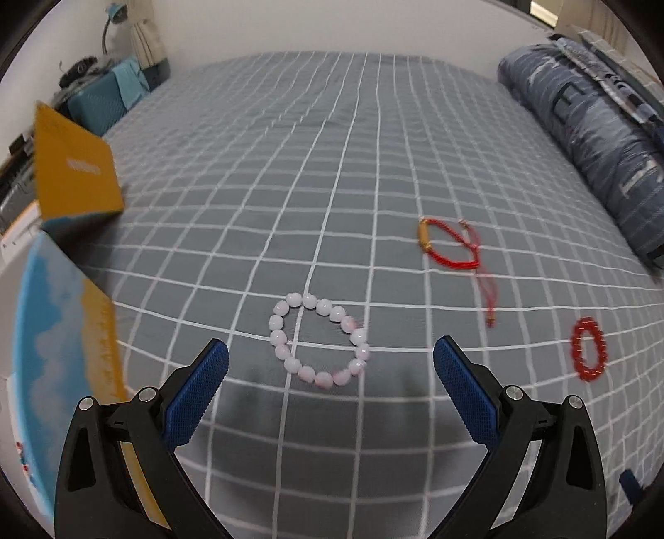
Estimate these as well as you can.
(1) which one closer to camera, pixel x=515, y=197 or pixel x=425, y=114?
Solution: It's pixel x=515, y=197.
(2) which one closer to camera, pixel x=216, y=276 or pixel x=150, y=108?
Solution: It's pixel x=216, y=276.
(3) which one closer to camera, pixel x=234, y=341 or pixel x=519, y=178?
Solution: It's pixel x=234, y=341.
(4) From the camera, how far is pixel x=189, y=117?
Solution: Close to 19.2 in.
